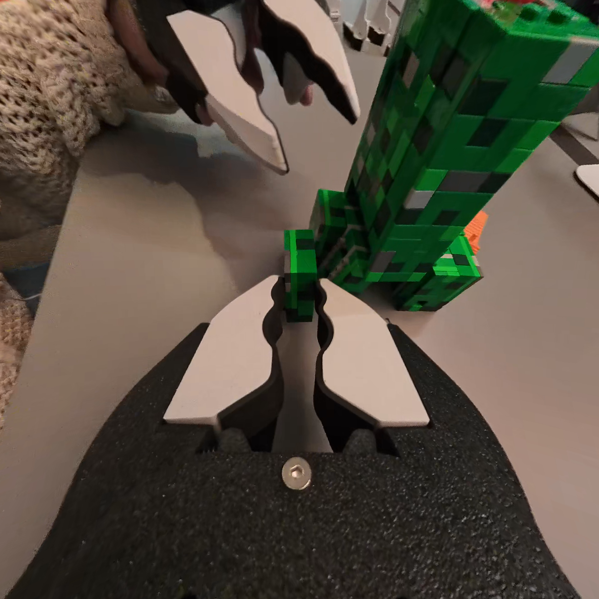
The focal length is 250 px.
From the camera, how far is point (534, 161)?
0.317 metres

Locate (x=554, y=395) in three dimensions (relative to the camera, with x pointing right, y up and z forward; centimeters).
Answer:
(17.5, -6.6, 17.2)

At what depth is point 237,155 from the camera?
0.248m

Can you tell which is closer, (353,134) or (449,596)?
(449,596)

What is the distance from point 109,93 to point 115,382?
8.91 inches

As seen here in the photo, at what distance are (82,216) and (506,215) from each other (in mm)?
385

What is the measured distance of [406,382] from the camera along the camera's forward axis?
72mm

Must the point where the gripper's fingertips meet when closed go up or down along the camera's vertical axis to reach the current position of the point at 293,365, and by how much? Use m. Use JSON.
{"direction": "down", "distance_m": 0.052}

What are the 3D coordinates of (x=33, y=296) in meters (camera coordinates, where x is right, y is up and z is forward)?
(-0.314, 0.003, 0.297)

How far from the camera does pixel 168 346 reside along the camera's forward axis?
154 mm

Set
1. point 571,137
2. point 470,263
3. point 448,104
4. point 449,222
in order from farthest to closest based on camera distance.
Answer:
1. point 571,137
2. point 470,263
3. point 449,222
4. point 448,104

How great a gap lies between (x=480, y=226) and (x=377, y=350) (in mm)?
230

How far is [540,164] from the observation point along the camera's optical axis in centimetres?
31.7

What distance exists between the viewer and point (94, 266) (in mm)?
172

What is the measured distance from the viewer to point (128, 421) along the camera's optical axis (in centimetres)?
6.2

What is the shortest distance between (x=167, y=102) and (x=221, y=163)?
0.062 metres

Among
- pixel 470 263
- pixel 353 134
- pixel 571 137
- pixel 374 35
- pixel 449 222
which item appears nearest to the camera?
pixel 449 222

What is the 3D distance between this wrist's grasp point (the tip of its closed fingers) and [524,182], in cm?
32.7

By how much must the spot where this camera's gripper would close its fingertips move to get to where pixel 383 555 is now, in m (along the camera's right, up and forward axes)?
(0.013, -0.050, -0.103)

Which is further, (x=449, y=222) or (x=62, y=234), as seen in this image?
(x=62, y=234)

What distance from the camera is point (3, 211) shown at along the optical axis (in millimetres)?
245

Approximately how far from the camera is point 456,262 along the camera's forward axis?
15.3 cm

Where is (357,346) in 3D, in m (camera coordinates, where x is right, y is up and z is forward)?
(0.020, -0.016, 0.084)

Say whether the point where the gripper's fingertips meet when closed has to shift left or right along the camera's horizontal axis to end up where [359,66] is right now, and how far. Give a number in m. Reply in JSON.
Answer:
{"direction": "right", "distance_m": 0.090}

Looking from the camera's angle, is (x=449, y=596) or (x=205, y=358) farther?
(x=205, y=358)

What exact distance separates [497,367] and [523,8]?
0.606 ft

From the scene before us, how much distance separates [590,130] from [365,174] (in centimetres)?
50.9
